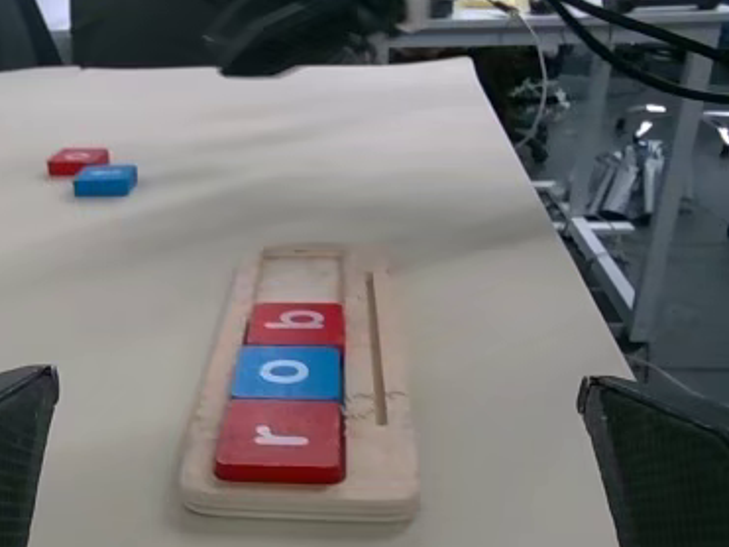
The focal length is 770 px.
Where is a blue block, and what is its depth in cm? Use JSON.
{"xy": [270, 372], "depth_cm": 22.5}
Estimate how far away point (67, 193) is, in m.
0.433
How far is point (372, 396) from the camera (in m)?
0.223
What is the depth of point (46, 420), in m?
0.101
